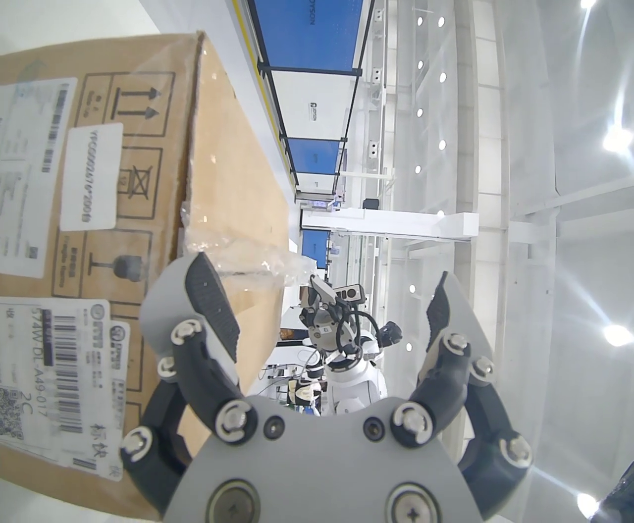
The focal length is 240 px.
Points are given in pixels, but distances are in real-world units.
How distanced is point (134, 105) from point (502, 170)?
20.341 ft

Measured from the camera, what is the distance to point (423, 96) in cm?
624.4

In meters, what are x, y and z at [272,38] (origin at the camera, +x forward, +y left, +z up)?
(2.197, 0.516, 2.175)

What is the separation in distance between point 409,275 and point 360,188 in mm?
2850

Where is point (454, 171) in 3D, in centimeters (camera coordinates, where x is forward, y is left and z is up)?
(521.7, -291.5, 200.8)

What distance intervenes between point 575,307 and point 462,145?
12.450ft

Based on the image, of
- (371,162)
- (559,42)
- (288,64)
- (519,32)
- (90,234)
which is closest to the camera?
(90,234)

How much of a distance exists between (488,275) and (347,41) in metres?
4.96

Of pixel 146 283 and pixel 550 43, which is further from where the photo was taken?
pixel 550 43

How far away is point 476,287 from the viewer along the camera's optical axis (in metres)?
4.99

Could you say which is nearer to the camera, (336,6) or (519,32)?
(336,6)

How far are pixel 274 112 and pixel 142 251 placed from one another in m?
3.85

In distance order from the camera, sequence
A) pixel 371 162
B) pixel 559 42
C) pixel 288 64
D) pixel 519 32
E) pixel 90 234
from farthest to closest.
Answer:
pixel 371 162 > pixel 519 32 > pixel 559 42 > pixel 288 64 > pixel 90 234

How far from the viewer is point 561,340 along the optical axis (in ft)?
11.92

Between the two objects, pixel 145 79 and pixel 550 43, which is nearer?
pixel 145 79

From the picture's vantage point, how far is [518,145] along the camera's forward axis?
14.540 ft

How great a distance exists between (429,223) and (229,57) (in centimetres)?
481.9

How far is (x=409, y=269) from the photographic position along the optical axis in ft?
22.39

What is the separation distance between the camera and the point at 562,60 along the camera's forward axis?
3.33 m

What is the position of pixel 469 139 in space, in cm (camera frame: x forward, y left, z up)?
(499.2, -314.6, 264.7)

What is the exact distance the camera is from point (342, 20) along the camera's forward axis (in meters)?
1.96

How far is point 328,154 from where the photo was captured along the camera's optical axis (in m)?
4.34

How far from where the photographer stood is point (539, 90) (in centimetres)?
384.4
